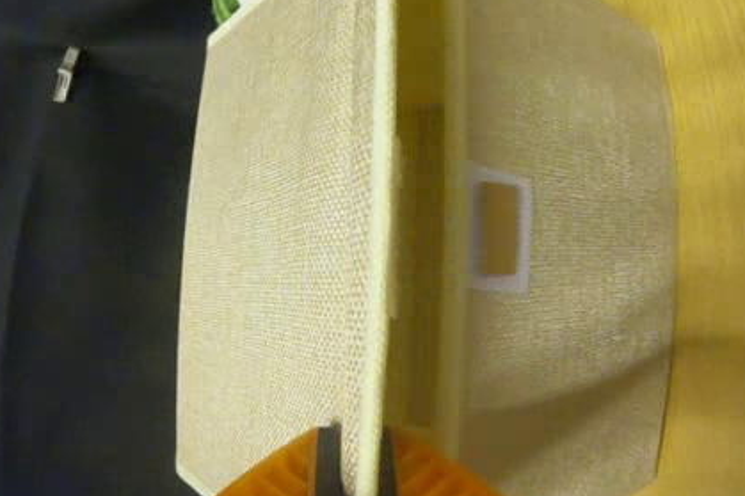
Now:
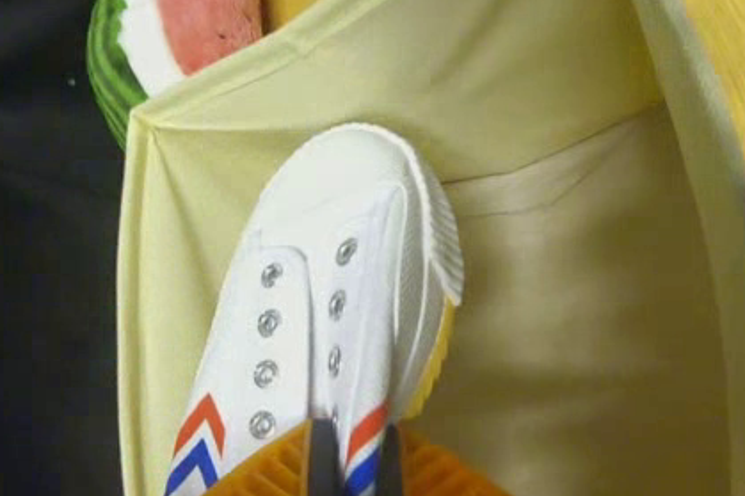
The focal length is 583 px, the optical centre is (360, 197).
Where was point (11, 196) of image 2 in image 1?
[164, 113]
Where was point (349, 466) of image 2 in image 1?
moved
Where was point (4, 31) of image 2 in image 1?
out of view
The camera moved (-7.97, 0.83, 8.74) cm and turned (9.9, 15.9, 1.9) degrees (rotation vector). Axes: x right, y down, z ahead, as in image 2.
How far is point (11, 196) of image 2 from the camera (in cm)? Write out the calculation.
Match in image 1: (164, 113)
Lens distortion: too large to triangulate
Estimated depth ≈ 83.1 cm
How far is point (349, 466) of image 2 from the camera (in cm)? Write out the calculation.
Match in image 1: it moved, so can't triangulate
Estimated depth ≈ 12.1 cm
